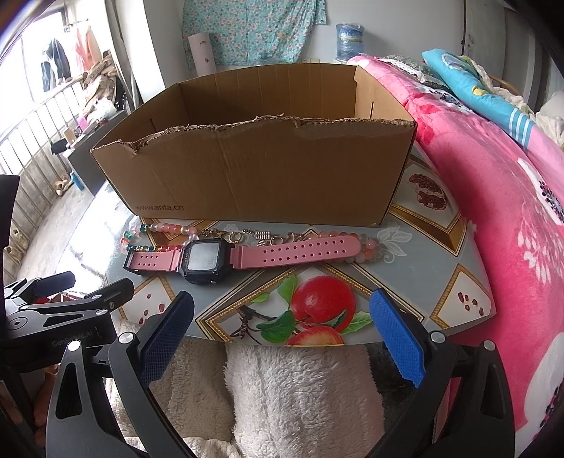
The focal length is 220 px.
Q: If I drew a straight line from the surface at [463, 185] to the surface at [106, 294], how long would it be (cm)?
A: My estimate is 42.4 cm.
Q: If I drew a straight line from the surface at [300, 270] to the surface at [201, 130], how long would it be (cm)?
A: My estimate is 13.6 cm.
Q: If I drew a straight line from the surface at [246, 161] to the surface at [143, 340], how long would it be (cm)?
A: My estimate is 13.4 cm.
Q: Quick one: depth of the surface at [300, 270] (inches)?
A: 7.2 in, roughly.
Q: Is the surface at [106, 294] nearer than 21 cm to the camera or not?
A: Yes.
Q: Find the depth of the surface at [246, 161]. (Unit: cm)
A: Approximately 15.4 cm.
